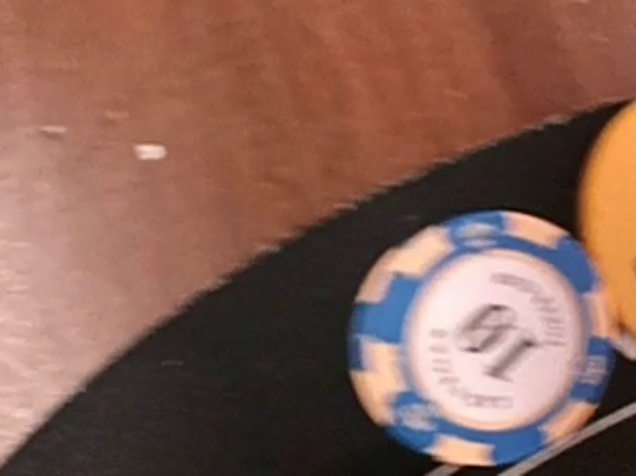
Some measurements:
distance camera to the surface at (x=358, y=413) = 10.7 centimeters
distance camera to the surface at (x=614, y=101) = 11.5 centimeters
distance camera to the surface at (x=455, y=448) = 10.2 centimeters
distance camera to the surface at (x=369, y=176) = 11.1 centimeters
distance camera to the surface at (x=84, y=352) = 10.7 centimeters
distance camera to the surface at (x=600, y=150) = 10.8 centimeters
